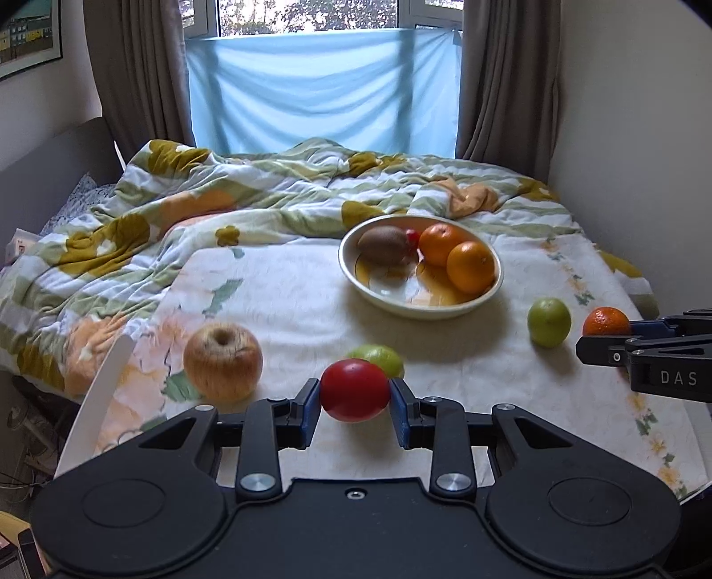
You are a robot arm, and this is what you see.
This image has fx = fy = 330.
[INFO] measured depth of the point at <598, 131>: 83 centimetres
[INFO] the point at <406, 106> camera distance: 134 centimetres
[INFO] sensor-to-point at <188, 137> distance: 126 centimetres
